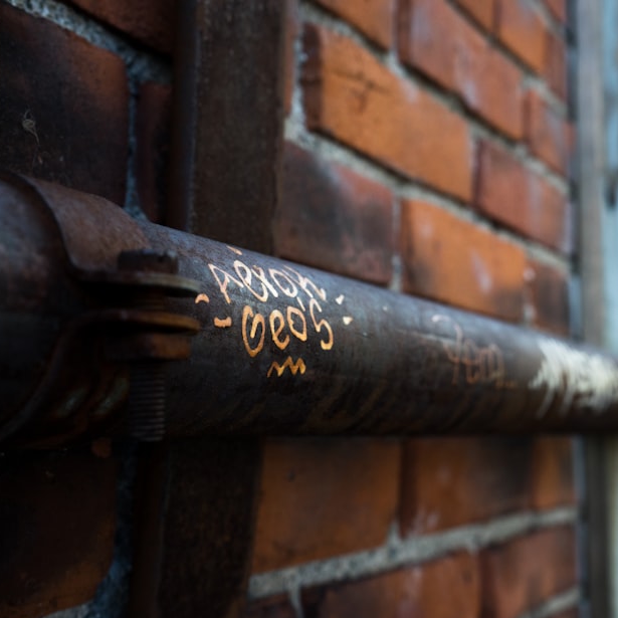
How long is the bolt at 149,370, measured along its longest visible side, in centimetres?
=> 7.1 centimetres
